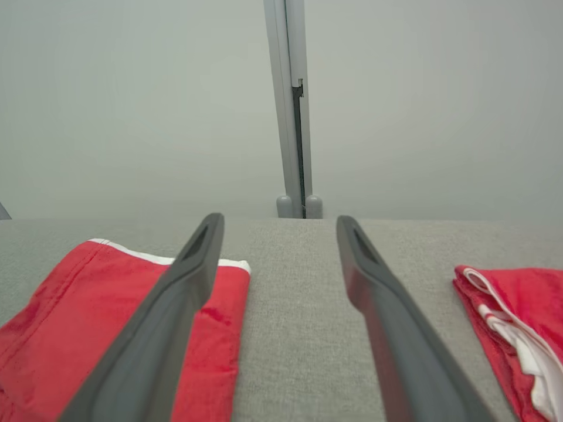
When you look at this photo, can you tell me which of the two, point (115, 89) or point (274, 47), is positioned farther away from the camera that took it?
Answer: Comparing how far point (115, 89) and point (274, 47) are from the camera, the farther is point (115, 89).
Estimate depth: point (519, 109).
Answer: Relative to the camera, point (519, 109) sits at a depth of 49.7 cm.
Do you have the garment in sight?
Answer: yep
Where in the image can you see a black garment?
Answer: I don't see any black garment in this image.
